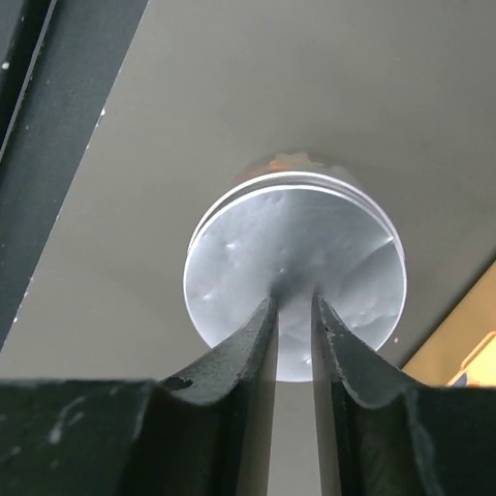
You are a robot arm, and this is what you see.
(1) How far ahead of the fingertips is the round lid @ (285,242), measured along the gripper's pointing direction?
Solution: Approx. 0.012 meters.
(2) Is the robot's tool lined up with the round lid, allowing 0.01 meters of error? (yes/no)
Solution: No
